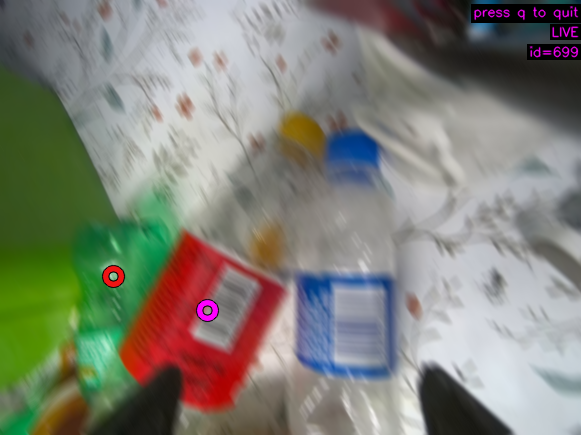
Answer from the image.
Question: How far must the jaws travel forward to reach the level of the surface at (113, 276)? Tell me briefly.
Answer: 3 inches.

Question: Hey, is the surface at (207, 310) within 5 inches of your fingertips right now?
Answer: yes

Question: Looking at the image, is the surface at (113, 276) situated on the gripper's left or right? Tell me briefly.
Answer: Should be left.

